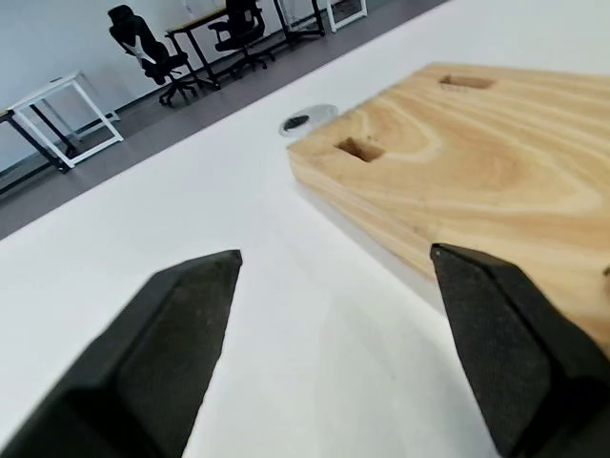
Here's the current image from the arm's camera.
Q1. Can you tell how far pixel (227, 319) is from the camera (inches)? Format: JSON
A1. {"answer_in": 3.6}

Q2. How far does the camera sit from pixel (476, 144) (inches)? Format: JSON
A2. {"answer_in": 6.5}

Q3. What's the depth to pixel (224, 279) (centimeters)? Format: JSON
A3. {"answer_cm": 8.7}

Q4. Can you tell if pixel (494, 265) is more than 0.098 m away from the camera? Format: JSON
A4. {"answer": false}

